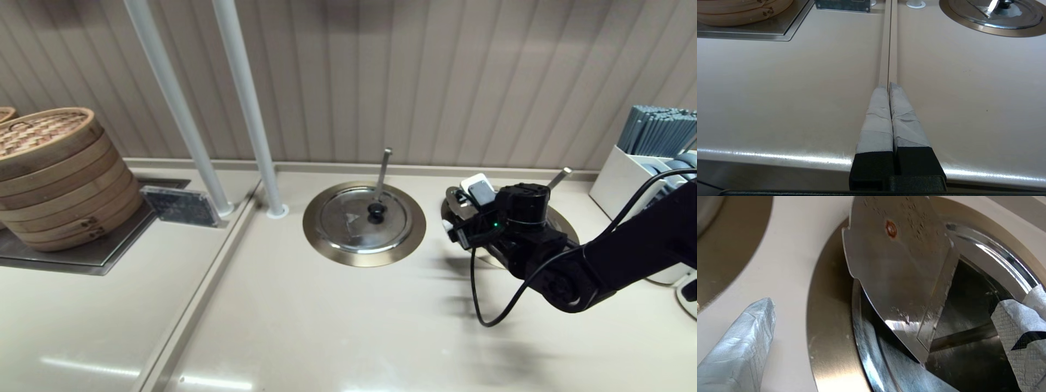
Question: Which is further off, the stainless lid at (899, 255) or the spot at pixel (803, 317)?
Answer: The stainless lid at (899, 255).

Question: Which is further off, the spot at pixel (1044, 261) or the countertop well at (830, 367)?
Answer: The spot at pixel (1044, 261).

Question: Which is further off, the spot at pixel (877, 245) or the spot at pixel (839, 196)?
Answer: The spot at pixel (839, 196).

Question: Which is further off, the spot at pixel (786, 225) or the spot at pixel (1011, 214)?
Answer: The spot at pixel (1011, 214).

